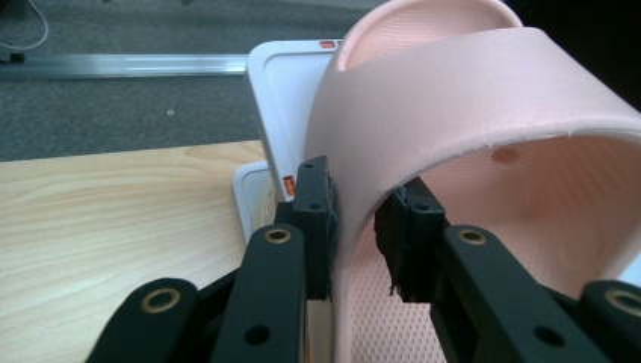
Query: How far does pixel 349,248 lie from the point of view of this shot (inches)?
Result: Roughly 3.6 in from the viewpoint.
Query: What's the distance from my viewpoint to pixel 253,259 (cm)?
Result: It's 6.6 cm away.
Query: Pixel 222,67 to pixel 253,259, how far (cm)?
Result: 122.4 cm or so.
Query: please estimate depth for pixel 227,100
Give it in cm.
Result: Around 112.3 cm.
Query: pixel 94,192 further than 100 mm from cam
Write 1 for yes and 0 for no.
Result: 1
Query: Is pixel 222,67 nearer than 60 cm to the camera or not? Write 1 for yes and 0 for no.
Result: 0
